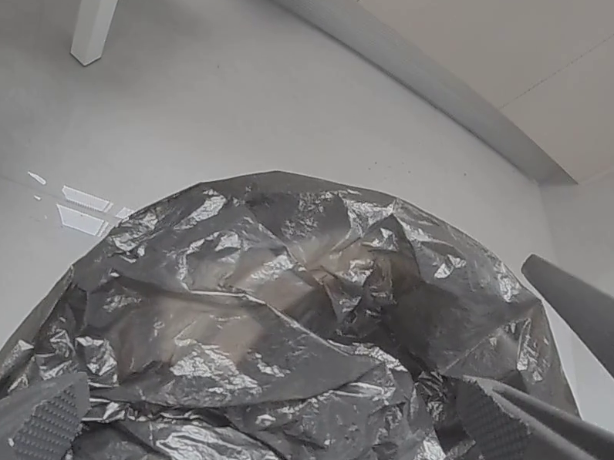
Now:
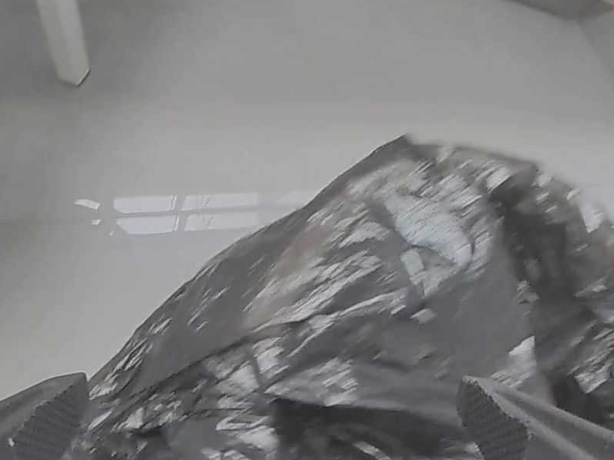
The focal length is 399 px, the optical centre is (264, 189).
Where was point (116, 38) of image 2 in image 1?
[133, 39]
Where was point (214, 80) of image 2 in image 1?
[205, 114]
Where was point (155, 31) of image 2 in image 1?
[171, 48]
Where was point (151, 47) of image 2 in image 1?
[162, 61]
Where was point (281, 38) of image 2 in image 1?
[278, 102]
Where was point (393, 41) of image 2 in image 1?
[372, 143]
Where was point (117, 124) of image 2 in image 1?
[104, 116]
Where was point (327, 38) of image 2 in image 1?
[317, 118]
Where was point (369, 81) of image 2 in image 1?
[339, 170]
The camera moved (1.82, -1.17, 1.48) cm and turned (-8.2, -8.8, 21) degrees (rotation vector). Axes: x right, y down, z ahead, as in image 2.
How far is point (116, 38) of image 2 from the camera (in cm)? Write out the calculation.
In image 1: (133, 39)
Lens distortion: too large to triangulate
Depth by eye ≈ 45.3 cm
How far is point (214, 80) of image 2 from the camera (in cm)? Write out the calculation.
In image 1: (205, 114)
Lens distortion: small
Corrected for the turn = (205, 114) rotated by (8.2, 8.8, -21) degrees = (231, 72)
Parallax in x = 231 - 214 = 17 px
Pixels from centre = 231 - 264 = -33 px
Depth = (focal length · move right - pixels from centre · move ahead) / parallax = (399 · 1.82 - (-33) · 1.48) / 17 = (726.18 - (-48.84)) / 17 = 775.02 / 17 = 45.6 cm
